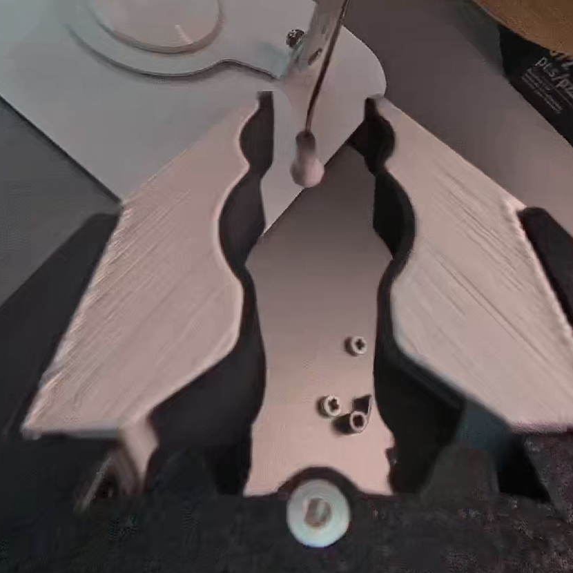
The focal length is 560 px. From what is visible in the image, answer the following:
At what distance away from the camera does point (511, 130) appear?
1.061 feet

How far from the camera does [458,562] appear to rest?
5.5cm

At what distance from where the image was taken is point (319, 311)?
0.239 metres

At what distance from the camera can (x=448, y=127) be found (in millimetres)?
304

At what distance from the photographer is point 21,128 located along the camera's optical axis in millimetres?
218

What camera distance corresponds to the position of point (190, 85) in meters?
0.247

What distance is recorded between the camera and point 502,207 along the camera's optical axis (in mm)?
93

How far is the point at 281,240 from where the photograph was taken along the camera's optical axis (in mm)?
243

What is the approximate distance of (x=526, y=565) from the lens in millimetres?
54

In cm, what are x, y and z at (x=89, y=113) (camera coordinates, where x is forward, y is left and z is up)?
(22.6, 8.2, 7.3)
